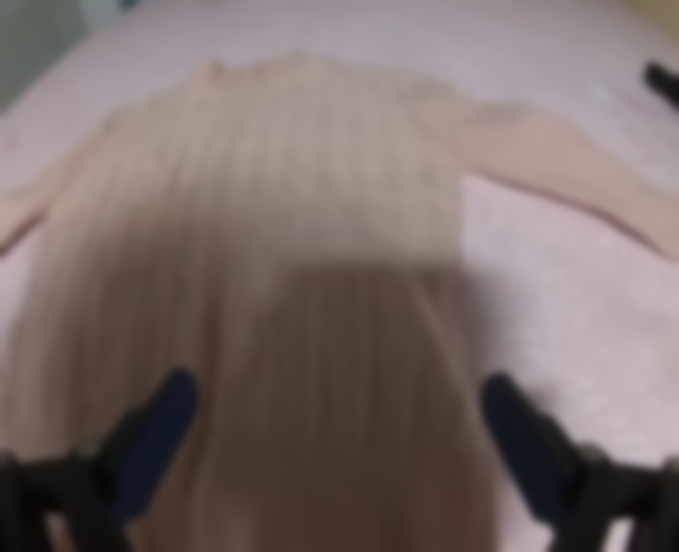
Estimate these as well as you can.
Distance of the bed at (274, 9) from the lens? ~57.8cm
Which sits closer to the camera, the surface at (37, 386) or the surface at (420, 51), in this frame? the surface at (37, 386)
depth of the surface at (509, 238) ~23.0cm
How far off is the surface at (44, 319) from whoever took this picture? ~21.6cm
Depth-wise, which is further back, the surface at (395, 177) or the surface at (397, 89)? the surface at (397, 89)
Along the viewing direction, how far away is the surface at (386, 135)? ~29.4cm
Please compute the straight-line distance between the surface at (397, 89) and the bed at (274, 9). ~46.0cm
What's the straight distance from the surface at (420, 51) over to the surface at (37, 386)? ~54.5cm
